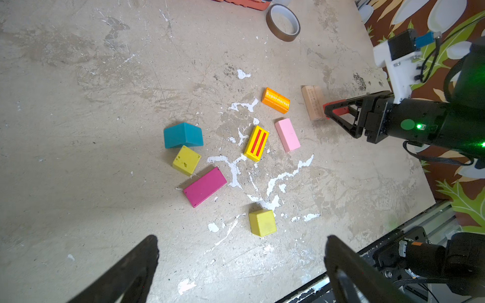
If this photo were flipped upside down, would the yellow-green cube at (261, 218) appear below the teal block at (184, 134)?
A: yes B: no
Answer:
B: no
If rows were numbered upward starting from the bottom edge, which of the yellow-green cube at (261, 218) or the teal block at (184, 134) would be in a higher-numbered row?
A: the teal block B: the yellow-green cube
Answer:
A: the teal block
In Hebrew reading order, which of the yellow-green cube at (261, 218) or the teal block at (184, 134) would be read first?
A: the yellow-green cube B: the teal block
Answer:
A: the yellow-green cube
